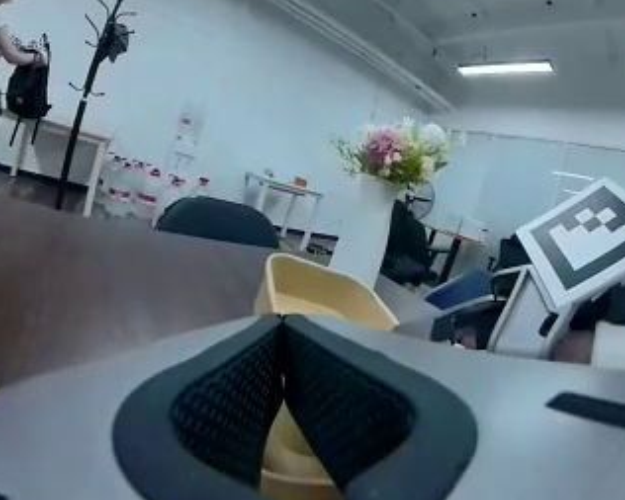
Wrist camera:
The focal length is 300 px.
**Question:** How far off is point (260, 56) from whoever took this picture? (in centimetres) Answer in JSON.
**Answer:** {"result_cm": 291.1}

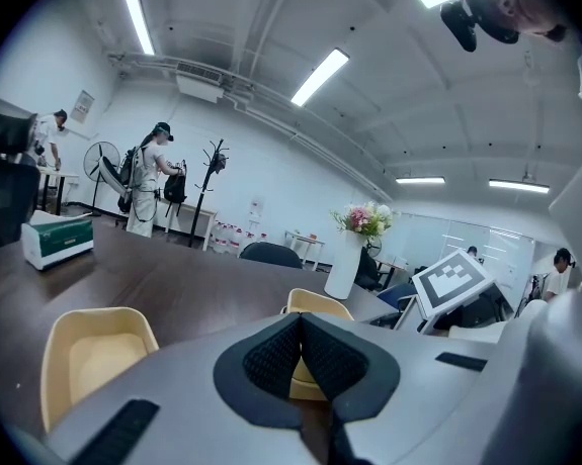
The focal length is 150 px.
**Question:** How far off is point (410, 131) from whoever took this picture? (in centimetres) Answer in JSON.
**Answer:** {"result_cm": 247.5}

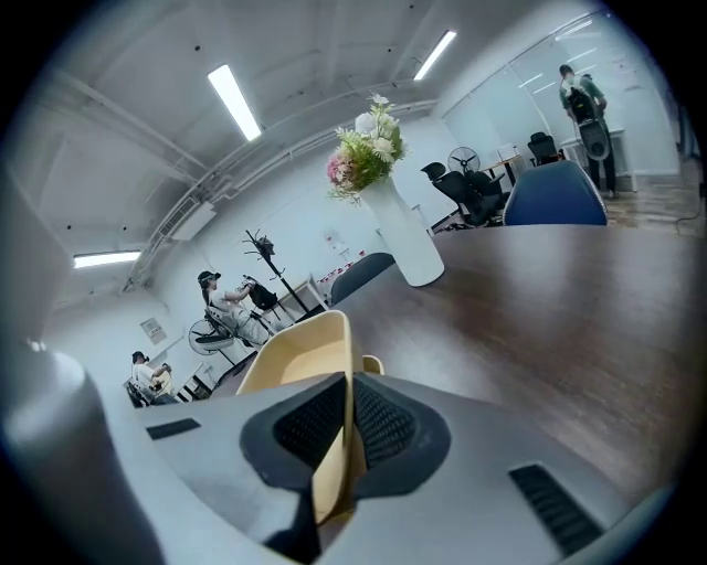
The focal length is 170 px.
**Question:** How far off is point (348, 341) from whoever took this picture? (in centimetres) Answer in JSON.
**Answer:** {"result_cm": 12.1}

